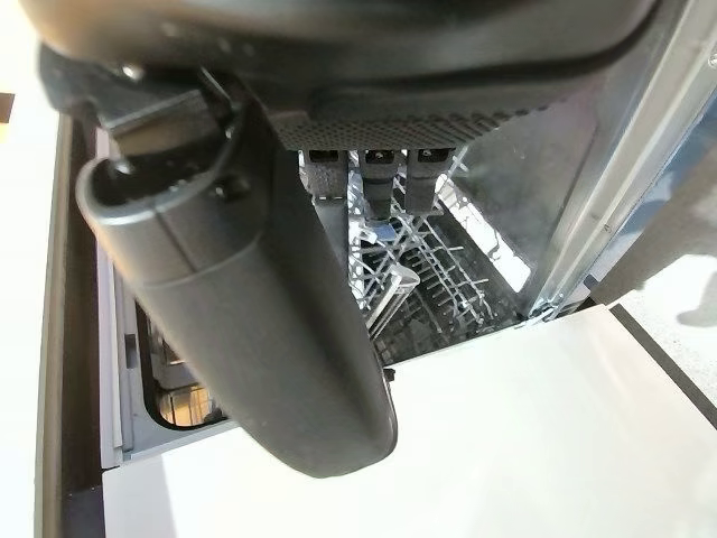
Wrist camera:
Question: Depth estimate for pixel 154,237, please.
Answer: I'd estimate 50 mm.

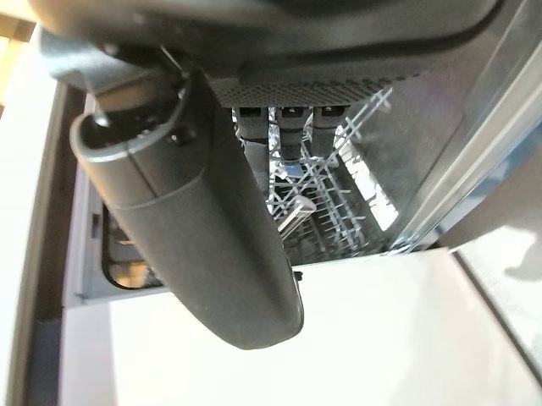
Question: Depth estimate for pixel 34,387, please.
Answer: I'd estimate 187 mm.

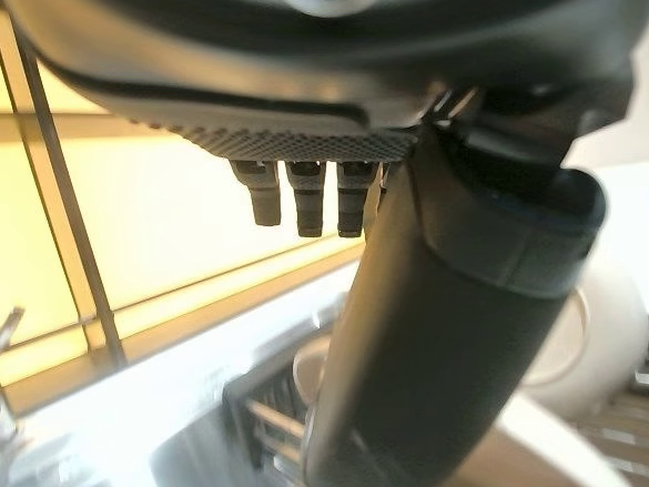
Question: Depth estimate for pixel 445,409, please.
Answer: I'd estimate 68 mm.

